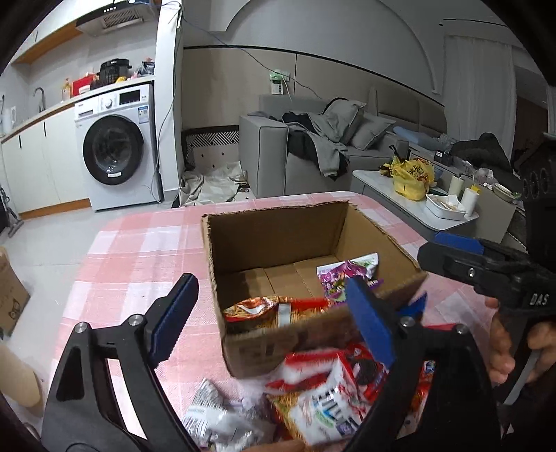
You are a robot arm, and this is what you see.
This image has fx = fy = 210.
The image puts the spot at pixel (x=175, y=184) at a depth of 1.88 m.
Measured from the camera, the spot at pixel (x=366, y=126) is 2.03 m away.
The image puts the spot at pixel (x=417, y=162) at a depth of 1.20 m.
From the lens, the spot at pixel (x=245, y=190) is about 2.08 m away.
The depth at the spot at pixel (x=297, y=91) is 2.29 m.
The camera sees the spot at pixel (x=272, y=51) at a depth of 1.98 m.
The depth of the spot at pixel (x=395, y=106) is 2.67 m.
